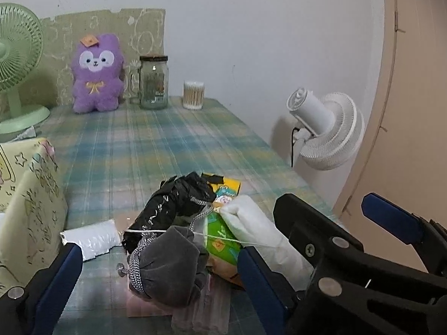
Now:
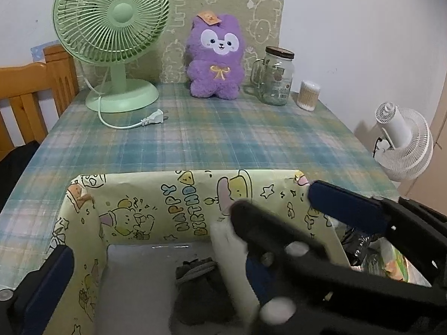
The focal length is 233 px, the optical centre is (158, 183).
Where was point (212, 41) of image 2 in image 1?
[88, 60]
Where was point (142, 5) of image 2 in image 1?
[16, 42]
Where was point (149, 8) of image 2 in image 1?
[23, 43]
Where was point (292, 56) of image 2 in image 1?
[165, 58]
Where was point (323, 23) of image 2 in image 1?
[212, 22]
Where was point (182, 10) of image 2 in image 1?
[69, 38]
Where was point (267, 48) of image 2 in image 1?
[141, 57]
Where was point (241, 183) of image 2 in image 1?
out of view
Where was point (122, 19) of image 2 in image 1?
out of view
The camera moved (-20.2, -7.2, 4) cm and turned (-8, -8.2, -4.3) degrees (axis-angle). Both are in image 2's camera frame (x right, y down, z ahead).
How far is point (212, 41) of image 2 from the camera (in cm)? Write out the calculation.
Match in image 1: (88, 60)
Lens distortion: too large to triangulate
Depth by eye ≈ 44.2 cm
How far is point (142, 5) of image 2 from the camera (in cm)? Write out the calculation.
Match in image 1: (16, 42)
Lens distortion: too large to triangulate
Depth by eye ≈ 30.4 cm
